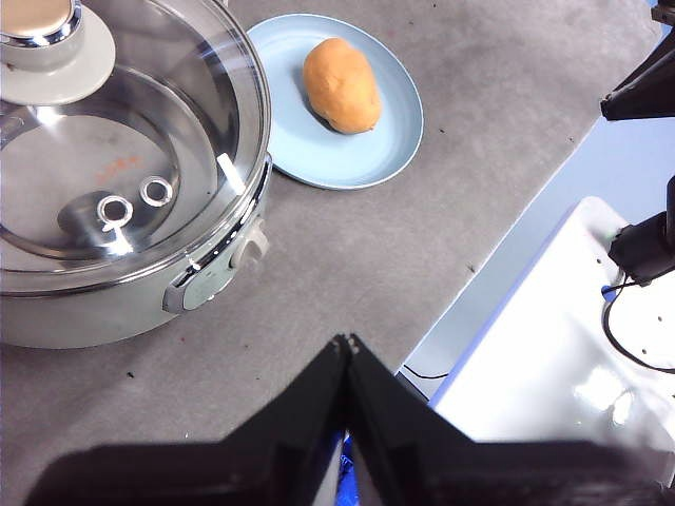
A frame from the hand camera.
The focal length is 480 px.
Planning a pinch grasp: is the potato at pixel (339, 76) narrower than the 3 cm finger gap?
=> Nope.
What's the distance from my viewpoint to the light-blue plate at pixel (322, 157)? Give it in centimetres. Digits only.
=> 46.7
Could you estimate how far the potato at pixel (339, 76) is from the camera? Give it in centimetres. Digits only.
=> 44.7
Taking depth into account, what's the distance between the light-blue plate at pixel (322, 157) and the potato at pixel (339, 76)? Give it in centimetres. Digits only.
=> 7.6
